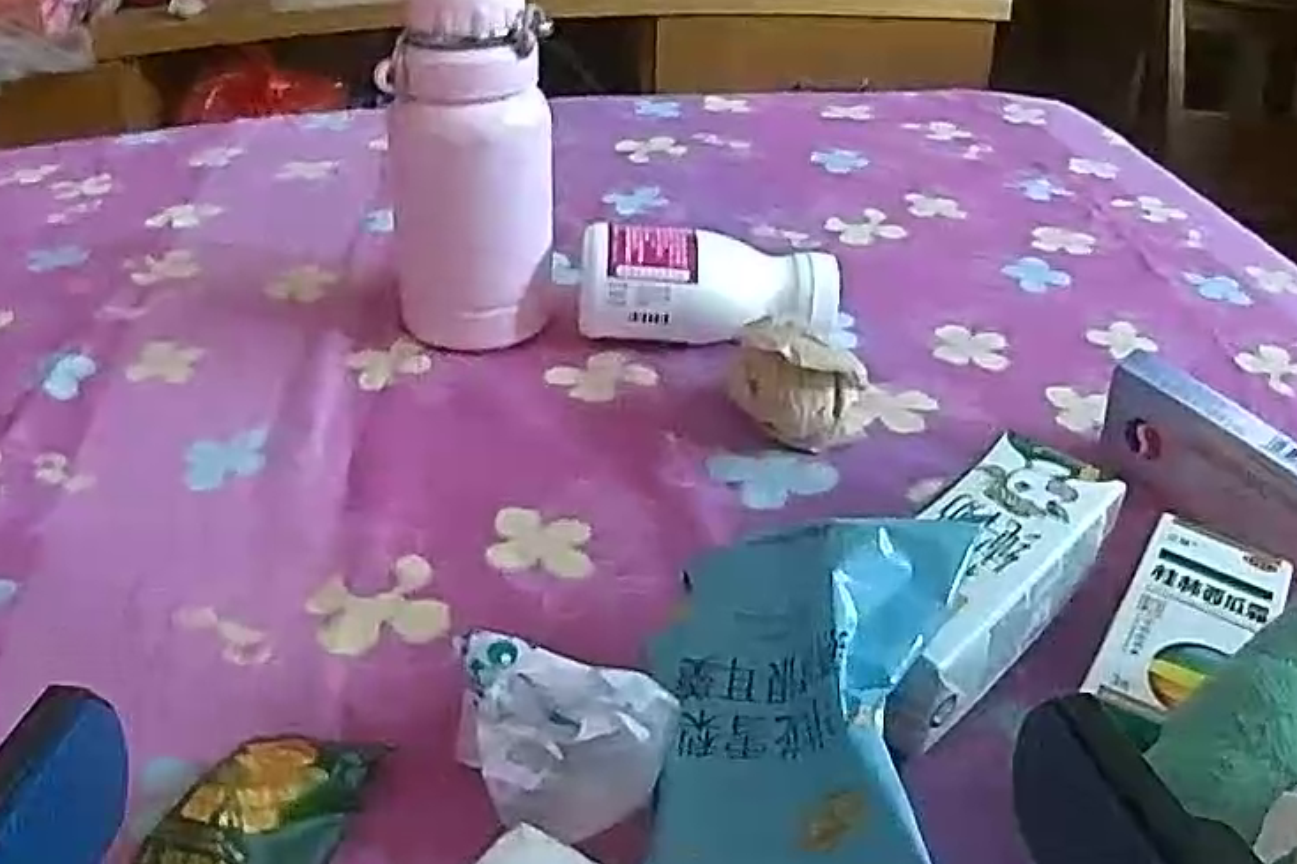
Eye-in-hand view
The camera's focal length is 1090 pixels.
If the pink flask were in the middle of the frame, which direction, right or left, would the camera turn to put the blue wrapper there instead?
=> right
An arrow in the image starts at the pink flask and ends at the blue wrapper. Ignoring vertical movement, which way does it point, left or right?
=> right
To crop the blue wrapper out of the photo while keeping the white bottle at (x=658, y=283), which edge should you trim from: top or bottom?
=> bottom
Suppose the blue wrapper and the white bottle at (x=658, y=283) were aligned directly in front of the lens, one behind the other. Which would be hidden, the blue wrapper or the white bottle at (x=658, y=283)?
=> the white bottle
